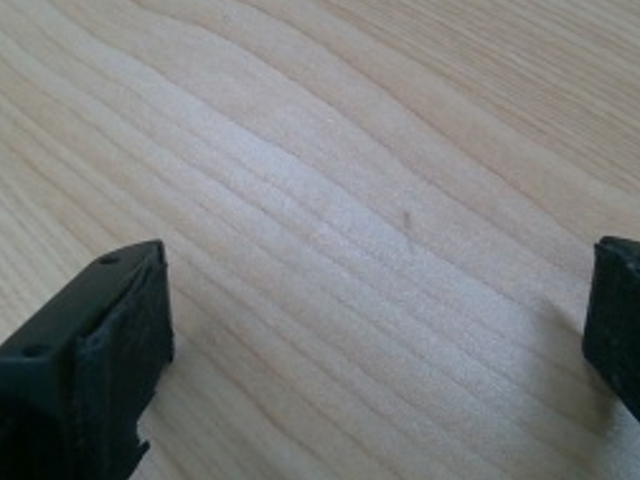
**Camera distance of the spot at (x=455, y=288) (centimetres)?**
10.9 centimetres.

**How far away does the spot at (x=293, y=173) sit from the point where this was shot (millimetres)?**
122 millimetres.

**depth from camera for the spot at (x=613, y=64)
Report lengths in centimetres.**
13.7 centimetres.

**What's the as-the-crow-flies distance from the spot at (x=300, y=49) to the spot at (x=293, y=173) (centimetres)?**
3.9 centimetres.

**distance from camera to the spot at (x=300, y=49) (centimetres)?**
14.0 centimetres.

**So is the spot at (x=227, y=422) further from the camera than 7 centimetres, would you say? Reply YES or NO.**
YES.

